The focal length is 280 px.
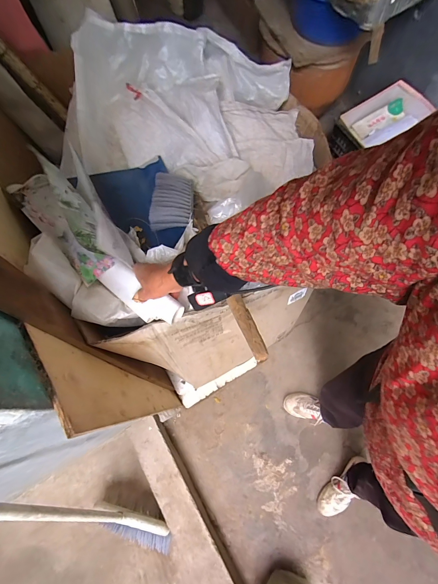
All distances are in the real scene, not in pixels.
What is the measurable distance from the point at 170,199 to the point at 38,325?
404 millimetres

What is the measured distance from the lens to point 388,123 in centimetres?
131.6

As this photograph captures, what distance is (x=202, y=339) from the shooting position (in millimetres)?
656

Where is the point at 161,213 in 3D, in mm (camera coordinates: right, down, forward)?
(-128, -165, 658)

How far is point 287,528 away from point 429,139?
119.0 centimetres

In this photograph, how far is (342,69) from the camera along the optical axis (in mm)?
1290

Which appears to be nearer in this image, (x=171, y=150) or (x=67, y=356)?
(x=67, y=356)

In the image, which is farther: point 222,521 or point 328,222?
point 222,521

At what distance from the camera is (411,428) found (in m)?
0.21

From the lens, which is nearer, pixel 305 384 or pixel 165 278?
pixel 165 278

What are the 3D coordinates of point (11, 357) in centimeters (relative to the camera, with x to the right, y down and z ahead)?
(-25.0, 8.4, 33.7)

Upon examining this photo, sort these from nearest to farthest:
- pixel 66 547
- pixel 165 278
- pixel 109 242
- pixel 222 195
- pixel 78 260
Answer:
pixel 165 278 < pixel 109 242 < pixel 78 260 < pixel 222 195 < pixel 66 547

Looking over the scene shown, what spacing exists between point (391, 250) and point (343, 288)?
0.07 meters

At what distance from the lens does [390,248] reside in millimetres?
194

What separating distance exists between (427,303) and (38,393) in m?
0.42

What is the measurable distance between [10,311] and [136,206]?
0.45m

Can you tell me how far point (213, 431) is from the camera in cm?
101.9

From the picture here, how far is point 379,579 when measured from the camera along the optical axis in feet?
2.69

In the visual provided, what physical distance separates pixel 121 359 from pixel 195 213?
372mm

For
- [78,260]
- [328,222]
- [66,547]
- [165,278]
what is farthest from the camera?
[66,547]

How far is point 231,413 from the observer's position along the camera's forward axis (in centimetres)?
104.9

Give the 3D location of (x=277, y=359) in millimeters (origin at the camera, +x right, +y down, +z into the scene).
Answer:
(244, 293, 1122)

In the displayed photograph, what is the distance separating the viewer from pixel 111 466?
964mm
